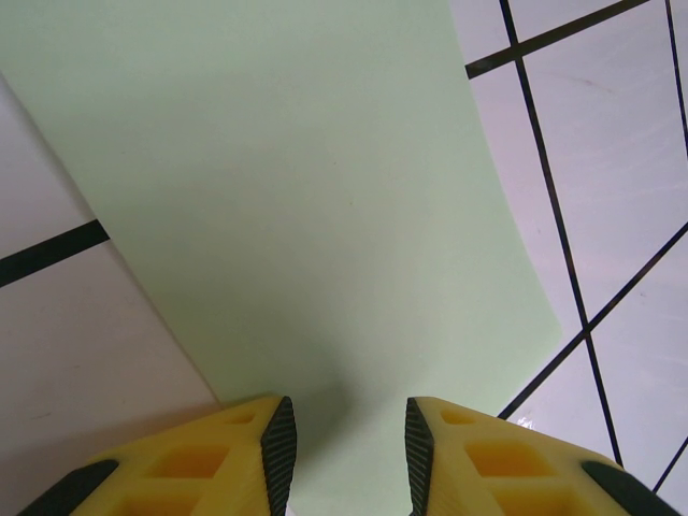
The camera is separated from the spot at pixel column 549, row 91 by 13.6 cm.
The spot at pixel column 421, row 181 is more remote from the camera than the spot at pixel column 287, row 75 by 2.1 cm.
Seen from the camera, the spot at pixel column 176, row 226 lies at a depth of 8.1 cm.
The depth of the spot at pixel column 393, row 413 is 11.1 cm.
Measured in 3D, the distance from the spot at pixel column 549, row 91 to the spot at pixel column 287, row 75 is 9.2 cm.
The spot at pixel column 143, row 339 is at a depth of 7.9 cm.
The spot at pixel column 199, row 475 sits 7.2 cm from the camera.
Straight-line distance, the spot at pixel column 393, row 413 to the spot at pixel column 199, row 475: 5.5 cm.
